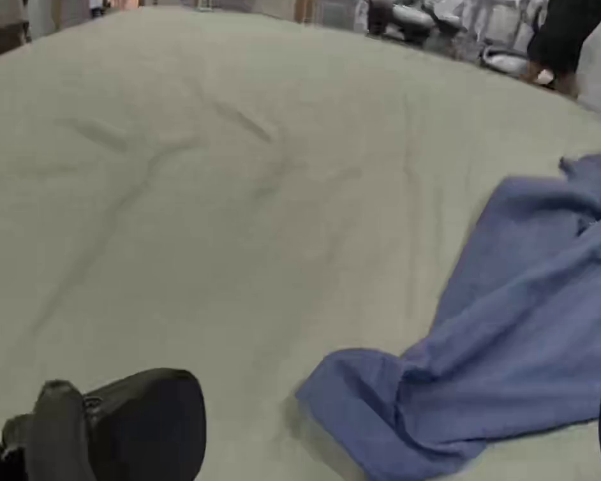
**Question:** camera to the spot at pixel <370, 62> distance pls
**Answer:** 70.2 cm

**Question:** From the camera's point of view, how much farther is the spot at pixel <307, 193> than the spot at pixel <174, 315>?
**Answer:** 10.2 cm

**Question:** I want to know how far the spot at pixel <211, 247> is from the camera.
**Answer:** 25.7 cm

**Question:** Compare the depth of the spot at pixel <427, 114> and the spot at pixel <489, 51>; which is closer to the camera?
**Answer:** The spot at pixel <427, 114>

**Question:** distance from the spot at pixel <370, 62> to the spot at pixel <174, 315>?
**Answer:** 68.1 cm

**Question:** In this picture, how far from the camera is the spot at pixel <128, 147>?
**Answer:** 34.4 cm

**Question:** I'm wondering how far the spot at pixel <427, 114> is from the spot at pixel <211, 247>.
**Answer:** 40.0 cm

